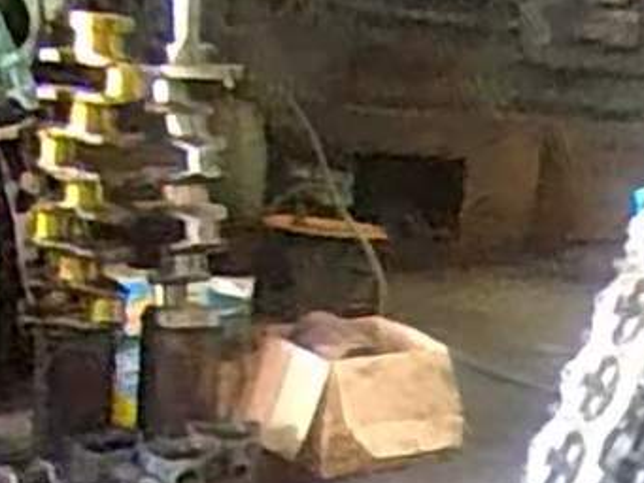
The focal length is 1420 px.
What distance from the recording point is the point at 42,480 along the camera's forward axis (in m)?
1.72

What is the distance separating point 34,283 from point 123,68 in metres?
0.34

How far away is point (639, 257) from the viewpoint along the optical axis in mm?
1798

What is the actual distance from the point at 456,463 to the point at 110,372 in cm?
55.1

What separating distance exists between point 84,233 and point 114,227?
0.04 m

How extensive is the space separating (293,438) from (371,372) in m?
0.15

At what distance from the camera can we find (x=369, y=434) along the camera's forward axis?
2.05 m

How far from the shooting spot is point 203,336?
210.2 cm

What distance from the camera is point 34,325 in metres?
2.19

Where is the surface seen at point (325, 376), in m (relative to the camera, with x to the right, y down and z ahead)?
(0.006, 0.196, 2.075)

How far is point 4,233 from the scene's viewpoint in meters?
2.15

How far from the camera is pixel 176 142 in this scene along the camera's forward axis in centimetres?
203.4

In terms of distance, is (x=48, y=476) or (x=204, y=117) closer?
(x=48, y=476)

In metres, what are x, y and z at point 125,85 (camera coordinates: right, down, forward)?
(-0.279, -0.222, 2.031)

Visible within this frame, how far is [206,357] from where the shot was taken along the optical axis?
2116mm

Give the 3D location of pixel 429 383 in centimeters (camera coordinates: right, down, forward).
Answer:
(15.6, 20.6, 206.4)

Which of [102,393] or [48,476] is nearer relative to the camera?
[48,476]

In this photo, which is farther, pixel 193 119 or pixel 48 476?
pixel 193 119

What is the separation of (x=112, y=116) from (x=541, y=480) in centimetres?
75.9

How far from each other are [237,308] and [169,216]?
21.2 centimetres

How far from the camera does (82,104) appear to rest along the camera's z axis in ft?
6.53
